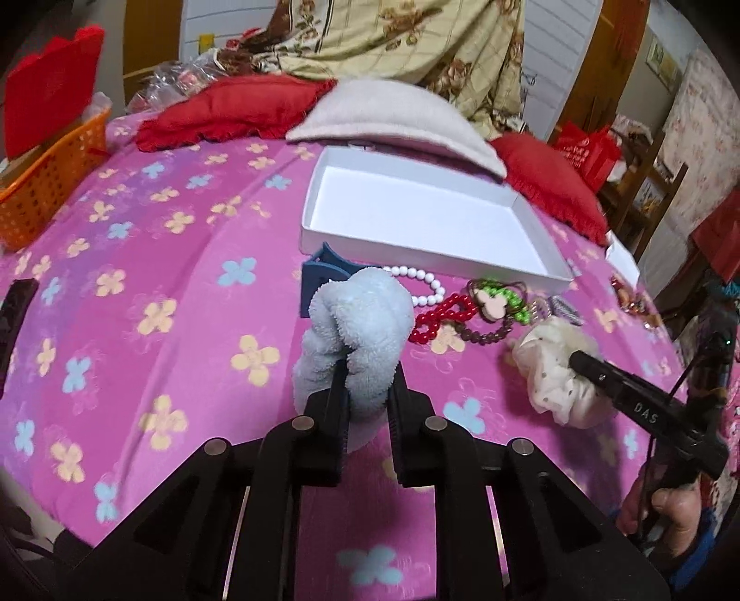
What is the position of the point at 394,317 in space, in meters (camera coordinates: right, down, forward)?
(0.010, 0.005, 0.102)

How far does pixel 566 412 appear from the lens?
162mm

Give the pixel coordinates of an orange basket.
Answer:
(46, 184)

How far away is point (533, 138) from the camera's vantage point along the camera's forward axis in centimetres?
56.6

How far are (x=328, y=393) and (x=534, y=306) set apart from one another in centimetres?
28.8

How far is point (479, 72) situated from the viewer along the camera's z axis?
2.391 feet

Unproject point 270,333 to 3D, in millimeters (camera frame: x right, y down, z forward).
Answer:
(-74, 24, 213)

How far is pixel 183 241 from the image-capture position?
0.252m

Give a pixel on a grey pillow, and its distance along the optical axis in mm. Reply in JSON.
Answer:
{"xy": [393, 120], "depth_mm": 430}

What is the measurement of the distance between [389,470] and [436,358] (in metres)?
0.100

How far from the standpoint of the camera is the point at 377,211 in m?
0.335

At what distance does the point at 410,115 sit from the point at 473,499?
544 millimetres

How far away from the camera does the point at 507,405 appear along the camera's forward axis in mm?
212

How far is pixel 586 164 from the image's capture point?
837mm

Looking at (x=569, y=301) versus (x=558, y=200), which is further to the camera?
(x=558, y=200)

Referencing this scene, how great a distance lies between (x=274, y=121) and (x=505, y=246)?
45.3cm

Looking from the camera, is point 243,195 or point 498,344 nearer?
point 498,344

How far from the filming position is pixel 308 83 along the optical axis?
1.494 ft

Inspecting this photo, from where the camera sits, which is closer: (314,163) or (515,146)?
(314,163)

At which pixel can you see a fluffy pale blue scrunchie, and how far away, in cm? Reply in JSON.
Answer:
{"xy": [358, 323], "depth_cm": 9.5}
